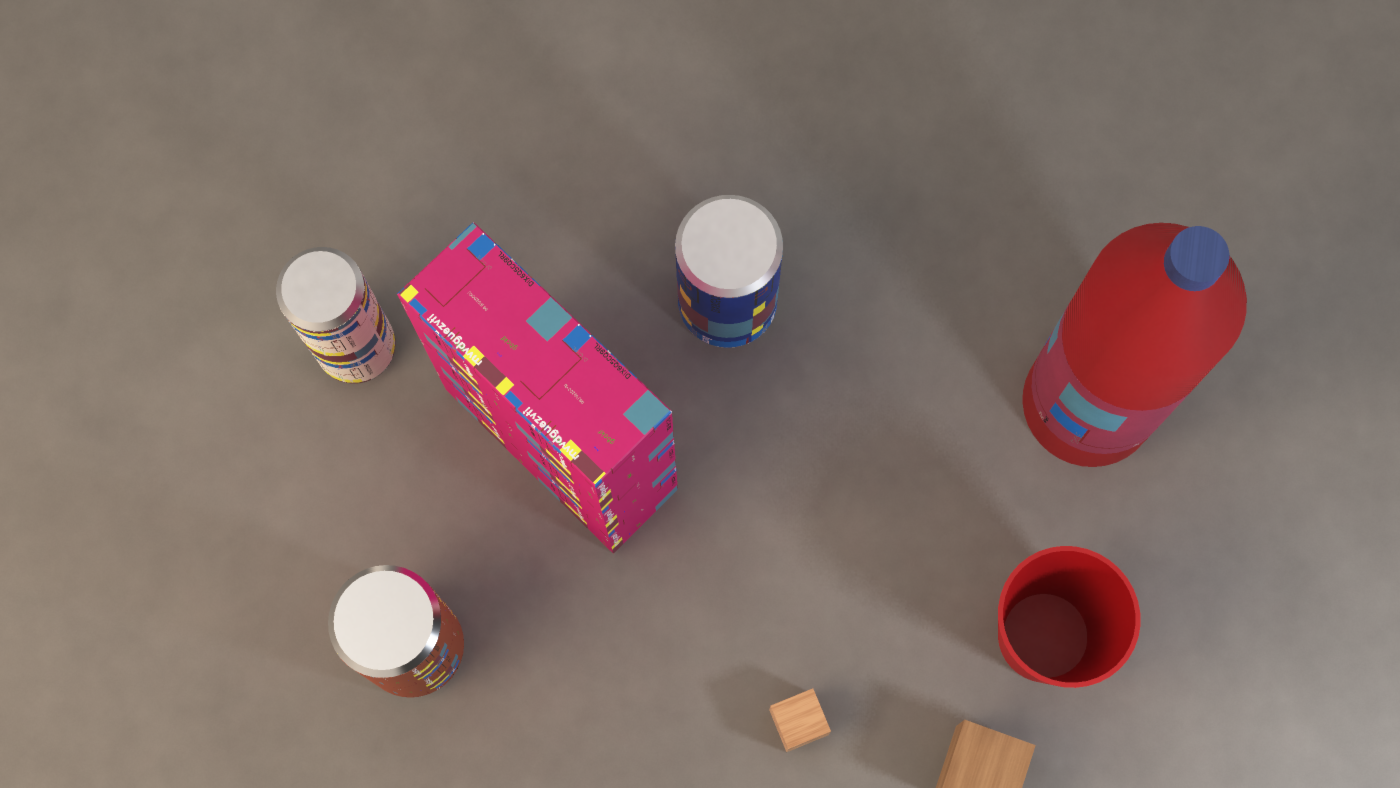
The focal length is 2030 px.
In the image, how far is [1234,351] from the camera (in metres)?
1.341

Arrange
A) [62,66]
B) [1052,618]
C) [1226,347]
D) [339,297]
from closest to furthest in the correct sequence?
[1226,347] → [339,297] → [1052,618] → [62,66]

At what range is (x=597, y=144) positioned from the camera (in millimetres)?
1379

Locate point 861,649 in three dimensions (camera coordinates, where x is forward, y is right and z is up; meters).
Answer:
(1.294, 0.103, -0.163)

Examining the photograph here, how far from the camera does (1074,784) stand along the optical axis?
127.2 centimetres

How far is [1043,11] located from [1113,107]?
0.084 meters

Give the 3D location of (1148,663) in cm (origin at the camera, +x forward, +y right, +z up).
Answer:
(129.1, 28.6, -17.2)

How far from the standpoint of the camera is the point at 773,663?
4.239 feet

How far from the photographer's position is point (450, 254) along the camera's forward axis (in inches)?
44.59

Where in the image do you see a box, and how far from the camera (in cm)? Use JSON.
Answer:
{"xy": [544, 386], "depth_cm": 111.4}

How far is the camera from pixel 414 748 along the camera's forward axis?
128.0 centimetres

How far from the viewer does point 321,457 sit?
1.327 metres

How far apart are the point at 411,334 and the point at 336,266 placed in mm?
137

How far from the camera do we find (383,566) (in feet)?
3.899

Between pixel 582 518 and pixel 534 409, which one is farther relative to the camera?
pixel 582 518

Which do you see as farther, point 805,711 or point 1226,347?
point 805,711

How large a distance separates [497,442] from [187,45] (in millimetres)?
358

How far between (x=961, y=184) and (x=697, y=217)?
226 mm
